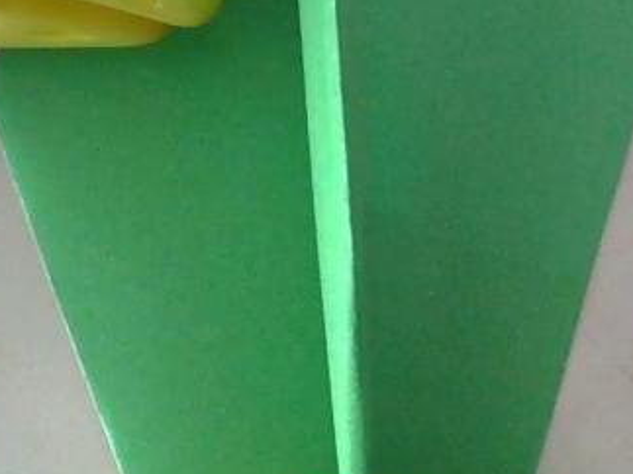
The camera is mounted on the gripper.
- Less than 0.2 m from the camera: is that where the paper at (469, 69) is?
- Yes
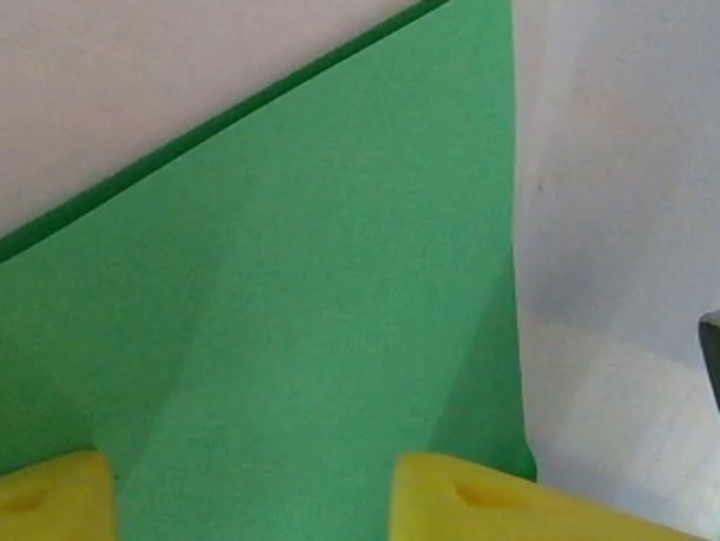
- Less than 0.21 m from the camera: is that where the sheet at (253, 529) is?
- Yes
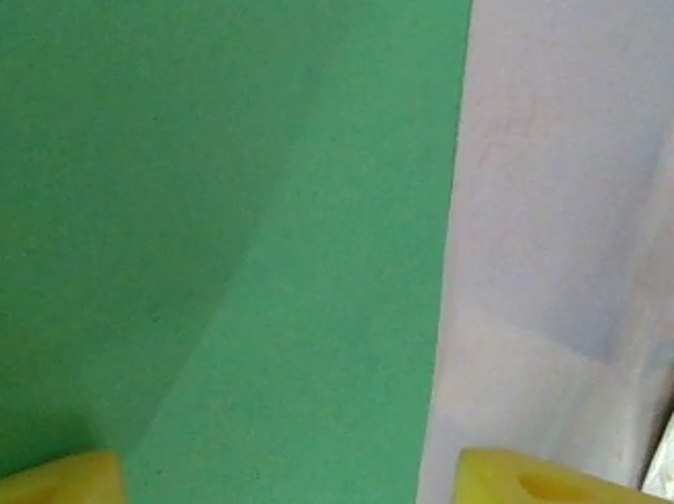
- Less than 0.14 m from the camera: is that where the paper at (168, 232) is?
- Yes
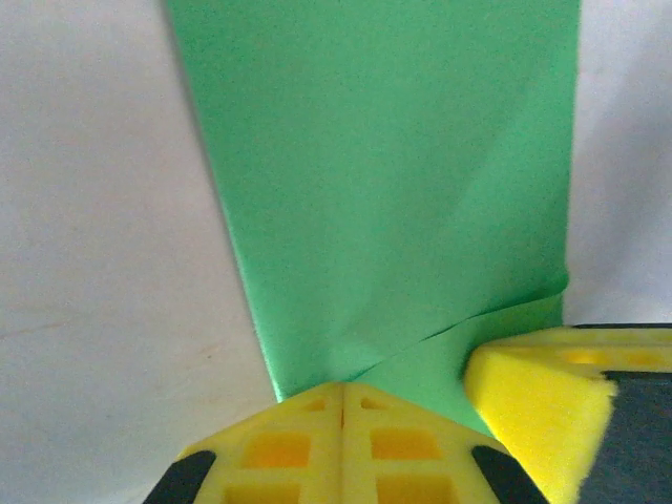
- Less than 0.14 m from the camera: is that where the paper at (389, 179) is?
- Yes
